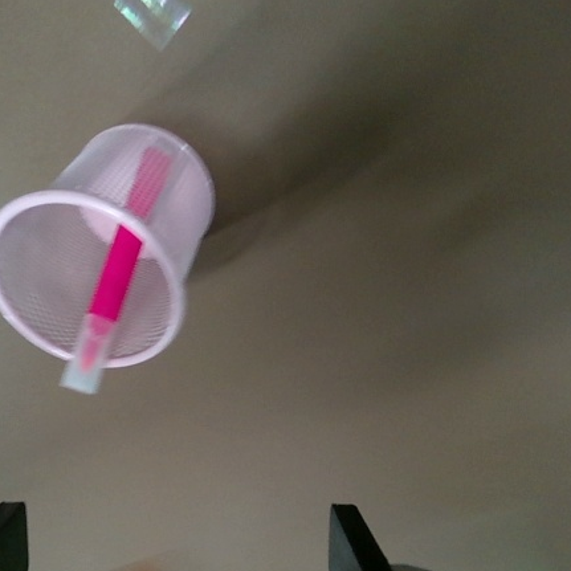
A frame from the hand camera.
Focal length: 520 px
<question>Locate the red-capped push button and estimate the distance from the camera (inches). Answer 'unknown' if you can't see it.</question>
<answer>unknown</answer>
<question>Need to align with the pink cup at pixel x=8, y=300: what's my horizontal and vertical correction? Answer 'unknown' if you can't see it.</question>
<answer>3.3 inches left, 2.6 inches up</answer>
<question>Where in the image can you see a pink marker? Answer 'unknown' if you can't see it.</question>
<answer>x=114, y=274</answer>
